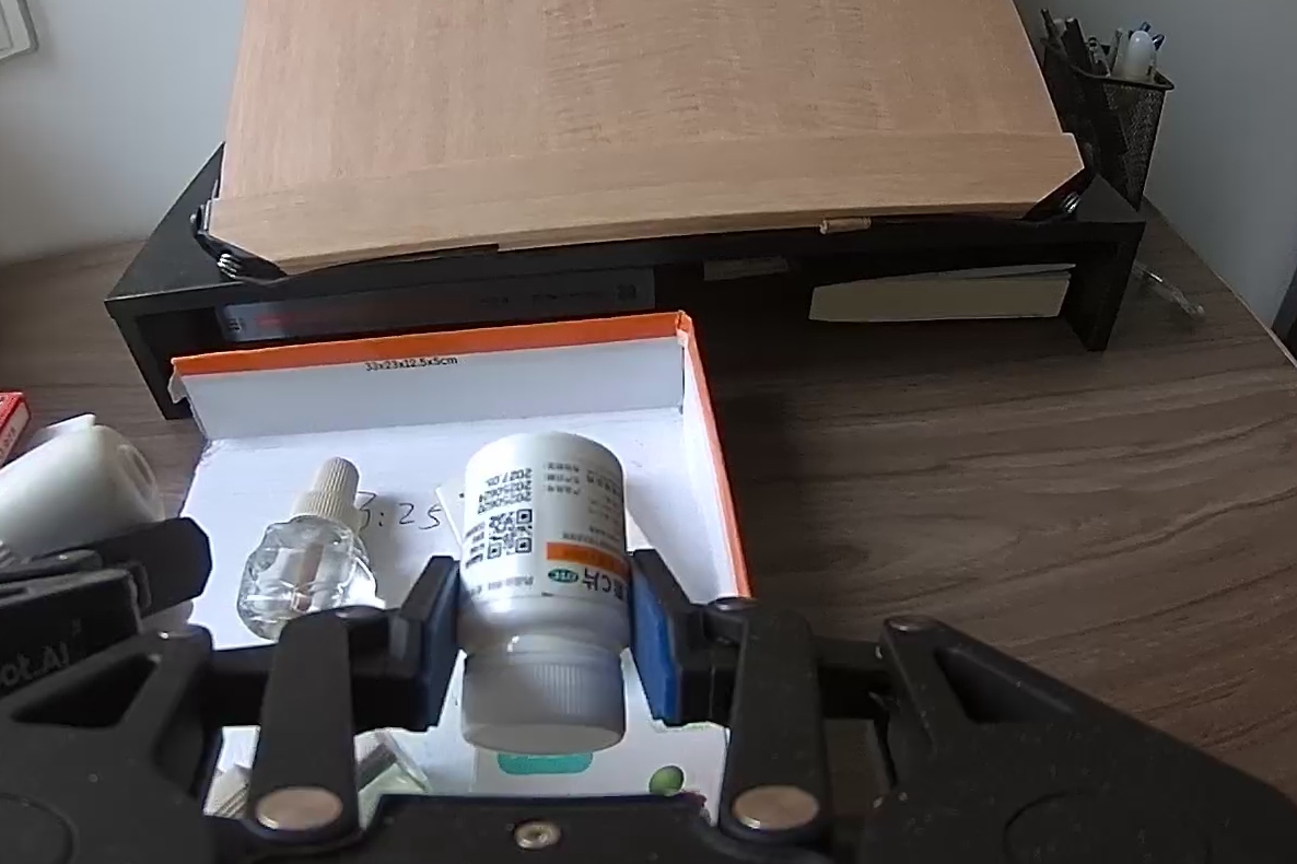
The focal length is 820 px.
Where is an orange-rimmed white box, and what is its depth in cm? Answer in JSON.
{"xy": [408, 407], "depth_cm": 34.9}
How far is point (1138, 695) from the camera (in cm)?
21.0
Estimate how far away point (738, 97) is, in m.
0.324
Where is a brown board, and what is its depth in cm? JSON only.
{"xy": [596, 27], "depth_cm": 34.1}
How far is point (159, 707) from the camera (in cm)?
7.0
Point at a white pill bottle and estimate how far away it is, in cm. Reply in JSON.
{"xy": [541, 565], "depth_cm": 12.4}
